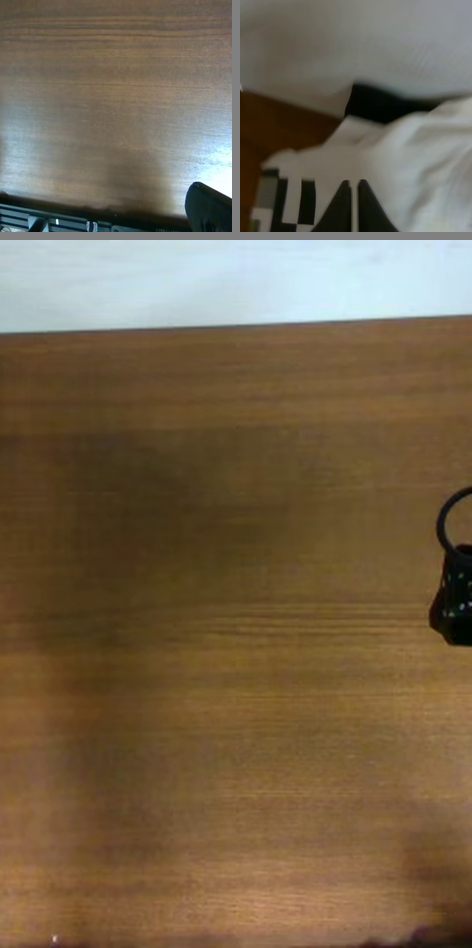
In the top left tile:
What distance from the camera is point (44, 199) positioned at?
1.384 ft

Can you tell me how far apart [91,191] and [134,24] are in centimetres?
30.5

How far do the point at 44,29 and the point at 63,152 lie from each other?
0.721ft

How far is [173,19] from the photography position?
1.014 feet

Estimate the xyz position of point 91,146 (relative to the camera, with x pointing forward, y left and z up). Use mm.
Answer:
(377, 46, -55)

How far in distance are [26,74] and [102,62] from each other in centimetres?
14.0

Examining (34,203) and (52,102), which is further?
(34,203)

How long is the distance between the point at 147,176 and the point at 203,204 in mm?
300

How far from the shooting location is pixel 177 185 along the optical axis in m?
0.374

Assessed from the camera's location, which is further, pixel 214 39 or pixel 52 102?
pixel 52 102

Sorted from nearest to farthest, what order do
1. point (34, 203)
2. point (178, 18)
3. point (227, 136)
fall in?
point (178, 18), point (227, 136), point (34, 203)

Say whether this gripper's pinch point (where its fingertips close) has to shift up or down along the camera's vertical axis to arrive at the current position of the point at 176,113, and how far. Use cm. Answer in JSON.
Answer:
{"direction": "up", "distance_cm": 3.9}

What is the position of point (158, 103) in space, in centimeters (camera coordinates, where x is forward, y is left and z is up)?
(34.2, -6.6, 1.9)

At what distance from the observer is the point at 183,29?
0.311 metres

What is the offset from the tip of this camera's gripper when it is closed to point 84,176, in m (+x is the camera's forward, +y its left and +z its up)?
(0.301, 0.048, -0.082)

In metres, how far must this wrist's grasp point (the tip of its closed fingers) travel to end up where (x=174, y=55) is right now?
0.276

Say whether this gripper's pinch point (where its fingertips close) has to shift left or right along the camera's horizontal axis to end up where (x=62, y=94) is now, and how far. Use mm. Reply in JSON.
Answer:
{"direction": "left", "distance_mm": 82}

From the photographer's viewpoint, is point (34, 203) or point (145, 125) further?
point (34, 203)

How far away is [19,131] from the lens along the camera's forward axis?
0.389 meters

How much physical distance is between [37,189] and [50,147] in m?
0.104

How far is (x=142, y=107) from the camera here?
1.138 feet

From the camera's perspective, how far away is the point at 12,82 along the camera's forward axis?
1.197ft

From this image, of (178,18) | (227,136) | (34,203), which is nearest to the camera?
(178,18)

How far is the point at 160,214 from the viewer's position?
393 millimetres

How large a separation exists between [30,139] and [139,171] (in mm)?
212

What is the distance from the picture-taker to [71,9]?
1.054ft

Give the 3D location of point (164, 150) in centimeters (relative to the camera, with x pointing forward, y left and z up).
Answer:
(36.0, -7.9, -5.7)
